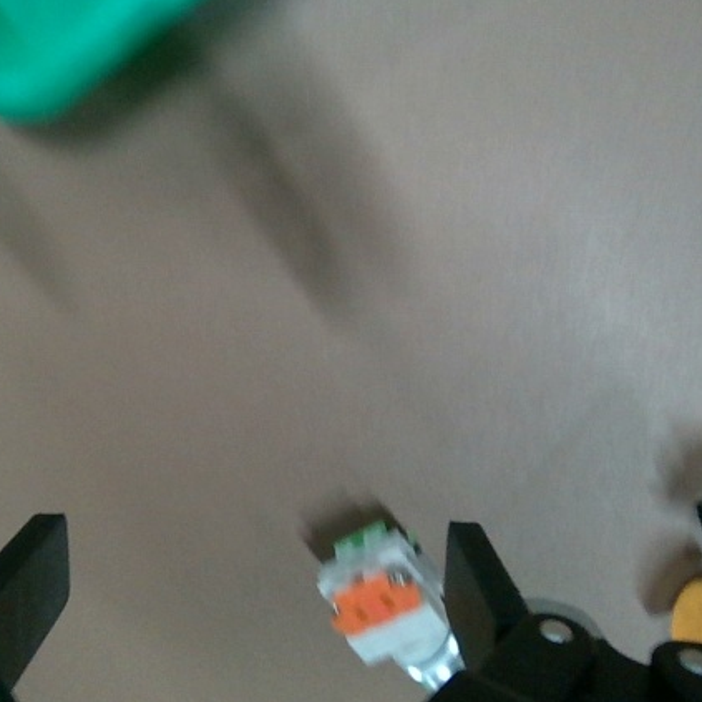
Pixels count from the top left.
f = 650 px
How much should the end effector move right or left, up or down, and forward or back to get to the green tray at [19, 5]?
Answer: 0.075 metres left / 0.153 metres up / 0.043 metres forward
